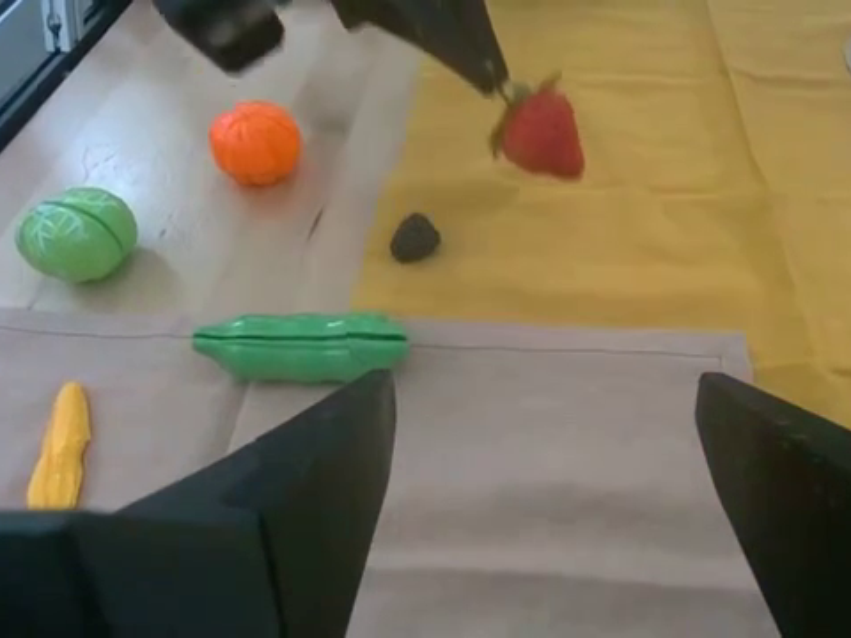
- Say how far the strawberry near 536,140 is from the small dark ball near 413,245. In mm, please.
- Approximately 103 mm
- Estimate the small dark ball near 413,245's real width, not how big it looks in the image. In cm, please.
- Approximately 2.6 cm
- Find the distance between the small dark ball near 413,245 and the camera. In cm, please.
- Approximately 30.2 cm
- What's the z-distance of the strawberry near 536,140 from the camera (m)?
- Approximately 0.221 m
